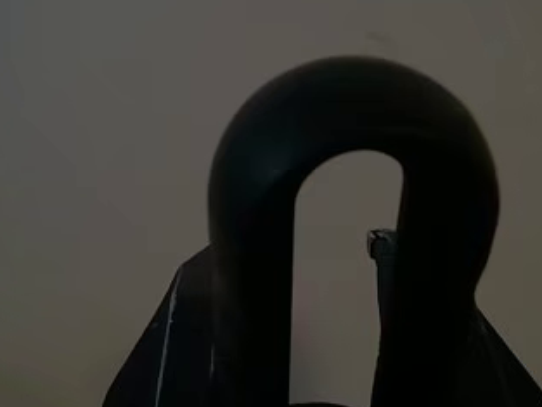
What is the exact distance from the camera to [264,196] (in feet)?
0.205

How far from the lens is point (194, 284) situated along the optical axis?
0.269 feet

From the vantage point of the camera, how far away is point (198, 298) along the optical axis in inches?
3.14

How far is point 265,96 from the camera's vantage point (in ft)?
0.224

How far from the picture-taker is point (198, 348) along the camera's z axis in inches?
2.95

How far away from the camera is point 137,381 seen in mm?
74

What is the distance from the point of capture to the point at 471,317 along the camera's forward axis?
0.081 meters

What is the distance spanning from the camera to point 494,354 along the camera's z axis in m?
0.077

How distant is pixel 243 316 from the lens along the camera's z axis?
68mm
